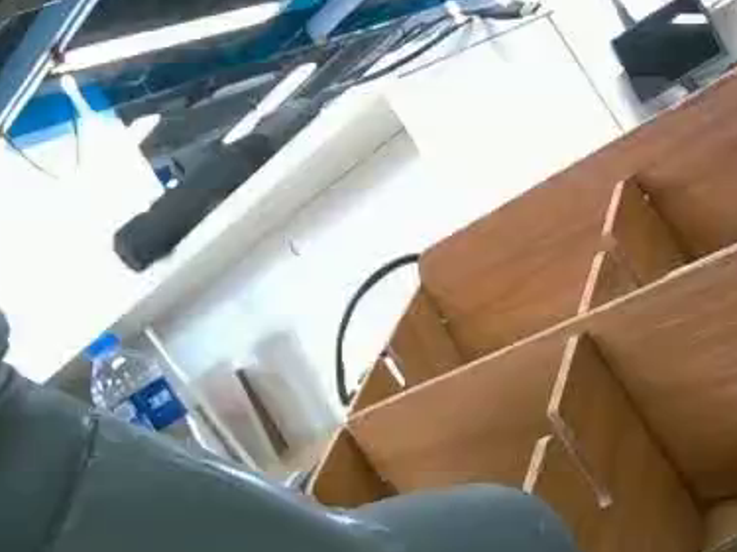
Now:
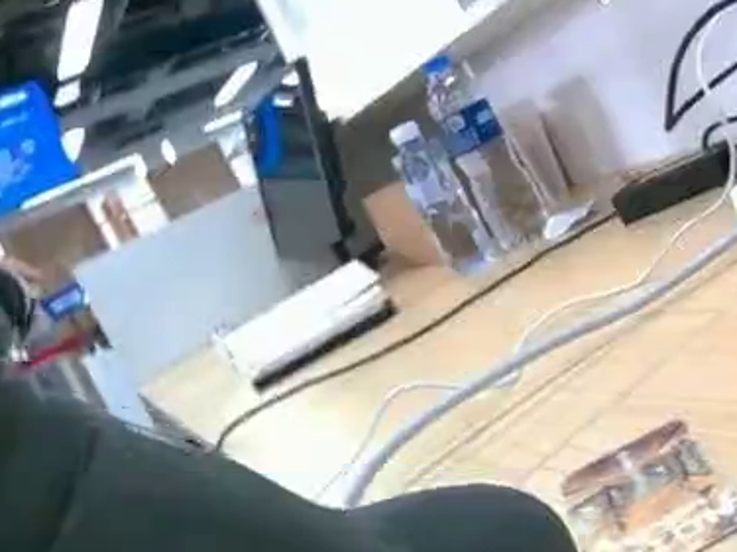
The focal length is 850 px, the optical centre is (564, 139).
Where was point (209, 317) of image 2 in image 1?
out of view
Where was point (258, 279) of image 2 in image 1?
out of view
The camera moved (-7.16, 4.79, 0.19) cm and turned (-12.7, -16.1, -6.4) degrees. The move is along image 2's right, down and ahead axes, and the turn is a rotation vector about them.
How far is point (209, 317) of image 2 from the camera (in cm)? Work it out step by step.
Match in image 1: out of view, so can't triangulate
Depth ≈ 147.1 cm
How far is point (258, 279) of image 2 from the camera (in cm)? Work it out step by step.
Match in image 1: out of view, so can't triangulate
Depth ≈ 153.1 cm
